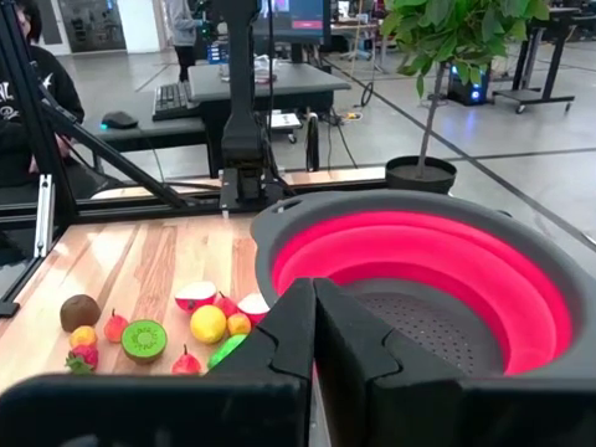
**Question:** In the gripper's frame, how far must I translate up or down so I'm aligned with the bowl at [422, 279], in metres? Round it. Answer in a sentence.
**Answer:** The up/down offset of the bowl at [422, 279] from the tool axis, in the gripper's own frame, is 0.09 metres down.

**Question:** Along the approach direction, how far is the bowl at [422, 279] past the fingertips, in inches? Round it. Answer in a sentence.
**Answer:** Depth-wise, along the approach, the bowl at [422, 279] lies in front of the fingers by 7 inches.

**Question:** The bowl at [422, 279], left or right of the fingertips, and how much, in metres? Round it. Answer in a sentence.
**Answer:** With respect to the gripper tips, the lateral displacement of the bowl at [422, 279] is 0.10 metres to the right.

